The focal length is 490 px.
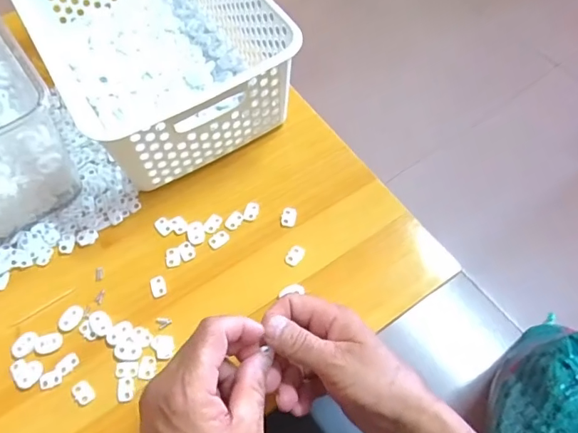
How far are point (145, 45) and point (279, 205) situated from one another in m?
0.25

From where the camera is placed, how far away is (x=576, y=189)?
3.778 ft

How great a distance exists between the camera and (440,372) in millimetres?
937

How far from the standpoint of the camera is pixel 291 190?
485 millimetres

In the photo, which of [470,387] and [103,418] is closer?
[103,418]

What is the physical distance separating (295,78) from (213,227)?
1173 millimetres

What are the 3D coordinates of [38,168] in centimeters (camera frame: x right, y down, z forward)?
(-21.7, -4.2, 42.2)

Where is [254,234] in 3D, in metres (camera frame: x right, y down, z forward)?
(-0.033, 0.017, 0.466)

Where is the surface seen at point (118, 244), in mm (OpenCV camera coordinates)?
(-162, 27, 466)

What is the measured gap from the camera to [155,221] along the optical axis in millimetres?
475

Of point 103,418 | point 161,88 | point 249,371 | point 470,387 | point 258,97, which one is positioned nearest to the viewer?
point 249,371

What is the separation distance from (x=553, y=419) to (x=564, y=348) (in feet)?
0.33

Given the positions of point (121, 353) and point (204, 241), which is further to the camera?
point (204, 241)

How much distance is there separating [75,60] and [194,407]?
0.43 metres

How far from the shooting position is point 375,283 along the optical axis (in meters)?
0.47

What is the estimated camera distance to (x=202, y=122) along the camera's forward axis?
437mm

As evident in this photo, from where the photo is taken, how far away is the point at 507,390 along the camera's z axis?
693 millimetres

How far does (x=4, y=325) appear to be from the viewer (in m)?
0.43

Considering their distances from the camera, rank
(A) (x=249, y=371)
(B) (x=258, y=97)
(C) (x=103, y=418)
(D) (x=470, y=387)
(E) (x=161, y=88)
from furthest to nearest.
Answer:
(D) (x=470, y=387) → (E) (x=161, y=88) → (B) (x=258, y=97) → (C) (x=103, y=418) → (A) (x=249, y=371)

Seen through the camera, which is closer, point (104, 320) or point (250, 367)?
point (250, 367)

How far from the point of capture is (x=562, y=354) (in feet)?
2.14

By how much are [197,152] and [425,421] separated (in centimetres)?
30.3

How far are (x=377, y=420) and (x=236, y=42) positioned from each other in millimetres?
423
